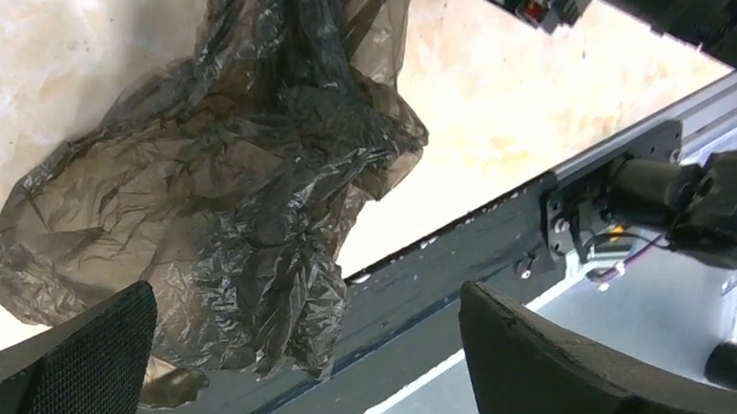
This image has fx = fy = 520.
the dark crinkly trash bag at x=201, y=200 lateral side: left
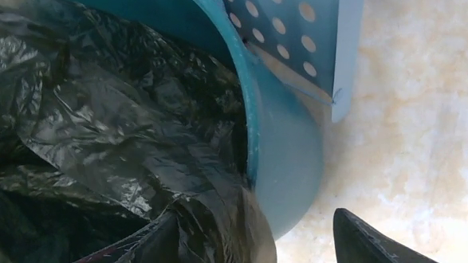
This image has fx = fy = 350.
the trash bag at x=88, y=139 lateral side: left
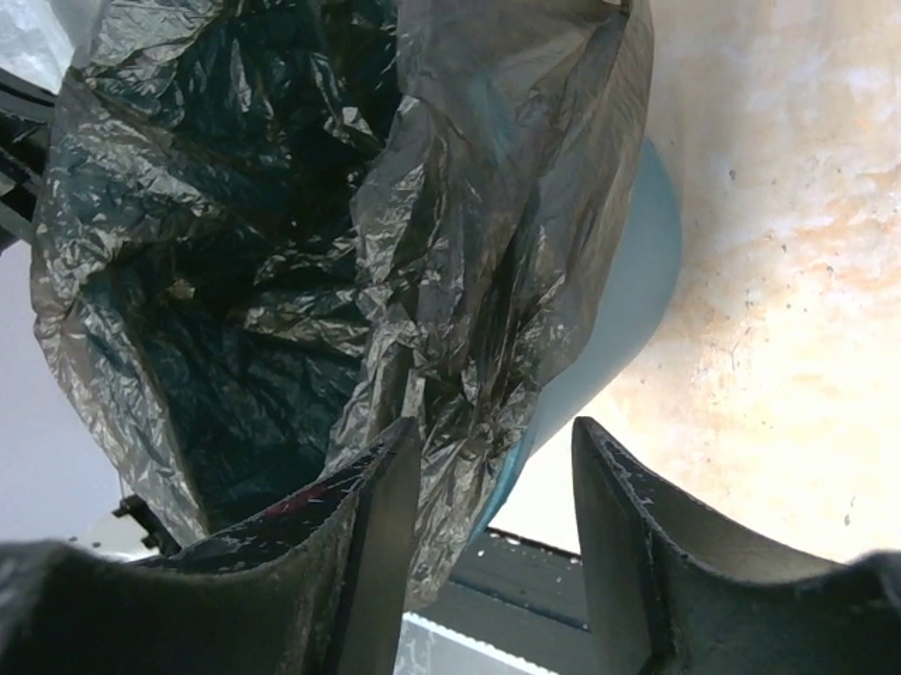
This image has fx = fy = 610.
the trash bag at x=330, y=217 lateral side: left
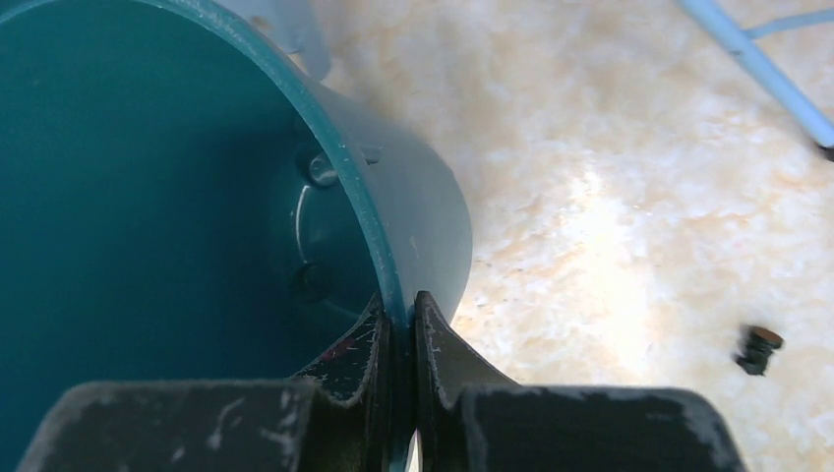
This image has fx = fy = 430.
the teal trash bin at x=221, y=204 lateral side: left
